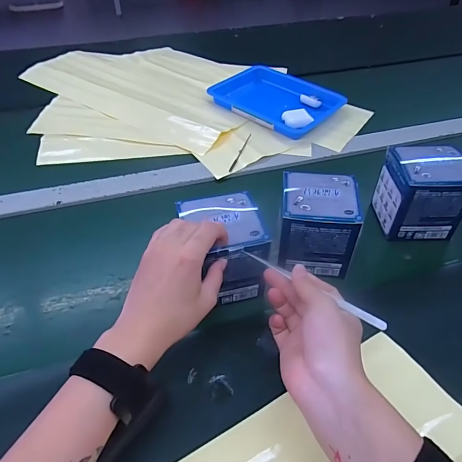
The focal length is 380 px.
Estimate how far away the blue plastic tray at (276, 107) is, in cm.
71.2
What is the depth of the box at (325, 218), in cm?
43.3
